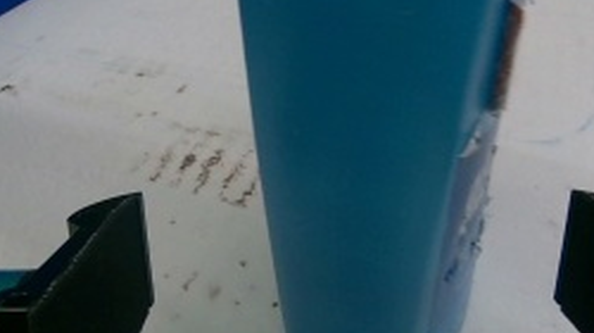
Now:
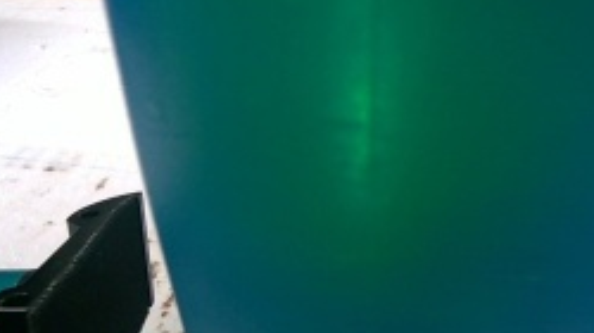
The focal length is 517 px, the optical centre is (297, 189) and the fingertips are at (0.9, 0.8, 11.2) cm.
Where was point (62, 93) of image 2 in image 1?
[152, 16]
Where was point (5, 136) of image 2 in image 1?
[105, 47]
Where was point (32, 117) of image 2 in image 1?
[127, 33]
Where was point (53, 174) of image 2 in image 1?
[143, 79]
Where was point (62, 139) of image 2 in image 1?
[151, 52]
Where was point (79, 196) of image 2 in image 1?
[163, 96]
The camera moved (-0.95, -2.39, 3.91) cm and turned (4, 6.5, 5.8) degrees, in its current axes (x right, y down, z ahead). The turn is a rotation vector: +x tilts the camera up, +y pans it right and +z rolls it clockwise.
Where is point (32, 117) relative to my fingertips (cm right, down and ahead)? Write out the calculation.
Match in image 1: (127, 33)
Lens distortion: small
With the camera's turn undone = (127, 33) rotated by (-4, -6.5, -5.8) degrees = (49, 87)
Shift in y = 87 - 117 = -30 px
Pixels from centre = 87 - 189 = -102 px
Depth = (focal length × move down - pixels from centre × move ahead) / shift = (517 × (-2.39) - (-102) × 3.91) / (-30) = (-1235.63 - (-398.82)) / (-30) = -836.81 / (-30) = 27.9 cm
Right of the camera = (x - centre x) × depth / focal length = (32 - 297) × 27.9 / 517 = -14.3 cm
Down from the camera = (y - centre y) × depth / focal length = (117 - 189) × 27.9 / 517 = -3.9 cm
Offset = (right, down, depth) - fingertips = (-14.3, -3.9, 27.9) - (0.9, 0.8, 11.2) = (-15.2, -4.7, 16.7) cm
Would closing now pinch that exact spot? no
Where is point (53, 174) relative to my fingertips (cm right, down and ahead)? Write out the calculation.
Match in image 1: (143, 79)
Lens distortion: small
With the camera's turn undone = (143, 79) rotated by (-4, -6.5, -5.8) degrees = (70, 132)
Shift in y = 132 - 174 = -42 px
Pixels from centre = 132 - 189 = -57 px
Depth = (focal length × move down - pixels from centre × move ahead) / shift = (517 × (-2.39) - (-57) × 3.91) / (-42) = (-1235.63 - (-222.87)) / (-42) = -1012.76 / (-42) = 24.1 cm
Right of the camera = (x - centre x) × depth / focal length = (53 - 297) × 24.1 / 517 = -11.4 cm
Down from the camera = (y - centre y) × depth / focal length = (174 - 189) × 24.1 / 517 = -0.7 cm
Offset = (right, down, depth) - fingertips = (-11.4, -0.7, 24.1) - (0.9, 0.8, 11.2) = (-12.3, -1.5, 12.9) cm
Would closing now pinch that exact spot? no
